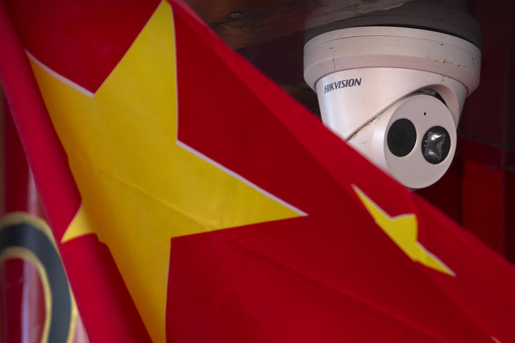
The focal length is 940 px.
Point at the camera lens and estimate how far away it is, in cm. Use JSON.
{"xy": [436, 144], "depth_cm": 68.1}
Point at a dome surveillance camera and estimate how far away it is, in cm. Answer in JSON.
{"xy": [394, 95], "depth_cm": 66.2}
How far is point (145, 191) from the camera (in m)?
0.49
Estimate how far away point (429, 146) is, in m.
0.68
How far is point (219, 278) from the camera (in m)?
0.51
